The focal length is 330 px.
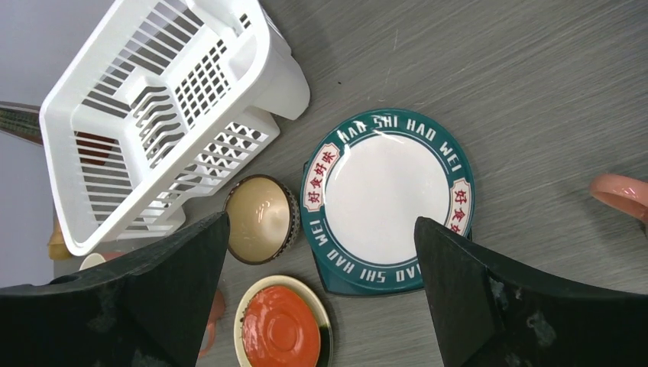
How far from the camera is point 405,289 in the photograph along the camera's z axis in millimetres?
339

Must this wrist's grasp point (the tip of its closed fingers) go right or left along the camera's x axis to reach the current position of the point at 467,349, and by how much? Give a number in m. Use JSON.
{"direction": "right", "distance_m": 0.044}

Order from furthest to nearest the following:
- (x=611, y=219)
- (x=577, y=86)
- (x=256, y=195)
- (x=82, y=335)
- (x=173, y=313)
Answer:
(x=256, y=195), (x=577, y=86), (x=611, y=219), (x=173, y=313), (x=82, y=335)

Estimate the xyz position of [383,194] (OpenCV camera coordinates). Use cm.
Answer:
(6.6, 1.1, 38.0)

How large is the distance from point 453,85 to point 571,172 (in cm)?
14.9

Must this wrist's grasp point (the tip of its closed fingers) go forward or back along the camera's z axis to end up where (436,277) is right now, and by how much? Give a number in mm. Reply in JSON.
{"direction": "back", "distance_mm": 29}

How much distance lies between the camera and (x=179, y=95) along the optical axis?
596 mm

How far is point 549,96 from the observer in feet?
1.077

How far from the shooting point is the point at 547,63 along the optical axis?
0.334m

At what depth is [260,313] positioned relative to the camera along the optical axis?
17.01 inches

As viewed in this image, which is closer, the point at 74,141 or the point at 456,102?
the point at 456,102

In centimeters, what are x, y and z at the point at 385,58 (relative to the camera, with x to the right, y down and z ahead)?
(7.6, -16.2, 42.2)

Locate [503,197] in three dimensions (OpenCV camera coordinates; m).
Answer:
(0.181, 0.013, 0.335)

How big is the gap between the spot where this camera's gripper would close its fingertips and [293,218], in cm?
24.0

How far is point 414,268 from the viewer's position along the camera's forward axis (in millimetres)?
342

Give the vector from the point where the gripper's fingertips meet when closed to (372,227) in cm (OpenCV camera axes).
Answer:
(5.6, 3.2, 23.0)

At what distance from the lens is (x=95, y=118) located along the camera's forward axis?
0.602 meters

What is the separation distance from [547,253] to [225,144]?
1.210ft

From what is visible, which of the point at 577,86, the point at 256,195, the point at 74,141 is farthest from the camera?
the point at 74,141

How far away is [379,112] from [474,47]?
130 mm

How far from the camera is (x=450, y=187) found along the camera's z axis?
1.108 ft

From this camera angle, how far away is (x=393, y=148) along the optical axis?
377mm

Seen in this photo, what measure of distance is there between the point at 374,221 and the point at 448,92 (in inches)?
6.71

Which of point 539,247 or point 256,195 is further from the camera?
point 256,195

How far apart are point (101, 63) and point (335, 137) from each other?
428 millimetres

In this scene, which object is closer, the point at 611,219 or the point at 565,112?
the point at 611,219

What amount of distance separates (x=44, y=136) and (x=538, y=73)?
709mm
